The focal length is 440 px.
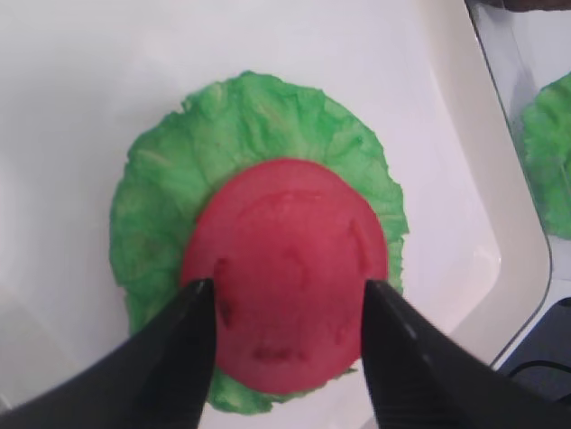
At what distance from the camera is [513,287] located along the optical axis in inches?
10.55

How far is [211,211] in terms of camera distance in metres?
0.140

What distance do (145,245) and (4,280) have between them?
0.045 meters

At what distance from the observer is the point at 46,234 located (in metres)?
0.146

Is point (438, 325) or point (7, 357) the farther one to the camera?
point (438, 325)

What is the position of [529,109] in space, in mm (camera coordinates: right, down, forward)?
(145, -62, 262)

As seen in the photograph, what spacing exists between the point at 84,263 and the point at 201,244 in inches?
1.76

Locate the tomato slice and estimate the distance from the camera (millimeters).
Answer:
[286,259], 133 millimeters

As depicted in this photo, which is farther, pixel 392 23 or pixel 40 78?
pixel 392 23

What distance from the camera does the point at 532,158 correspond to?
0.875 feet

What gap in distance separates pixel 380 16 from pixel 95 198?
156mm

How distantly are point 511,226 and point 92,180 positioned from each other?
228 millimetres

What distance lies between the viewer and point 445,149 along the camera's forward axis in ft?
0.803

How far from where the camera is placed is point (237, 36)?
0.569 feet

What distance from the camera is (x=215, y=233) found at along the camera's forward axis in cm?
13.7

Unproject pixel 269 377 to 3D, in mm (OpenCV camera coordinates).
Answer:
(-5, 49, 136)

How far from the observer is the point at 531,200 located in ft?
0.809

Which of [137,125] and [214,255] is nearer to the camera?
[214,255]
